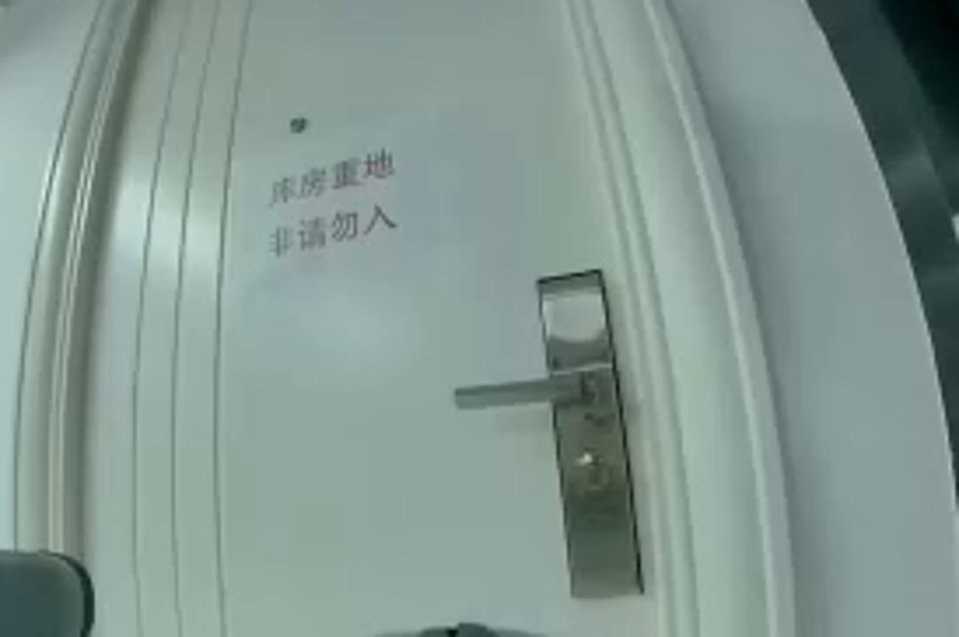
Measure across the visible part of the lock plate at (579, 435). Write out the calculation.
Real size ≈ 33.0 cm
Edges: (567, 274), (610, 596)
Size in the image = √((610 − 567)² + (596 − 274)²) = 325 px
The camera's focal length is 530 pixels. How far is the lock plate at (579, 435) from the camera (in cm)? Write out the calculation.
Depth = focal length × real size / size in the image = 530 × 33.0 / 325 = 53.8 cm
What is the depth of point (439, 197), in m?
0.62
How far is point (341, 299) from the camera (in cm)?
63.3
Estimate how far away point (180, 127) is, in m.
0.80
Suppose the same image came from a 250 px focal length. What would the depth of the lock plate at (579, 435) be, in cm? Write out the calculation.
Depth = focal length × real size / size in the image = 250 × 33.0 / 325 = 25.4 cm
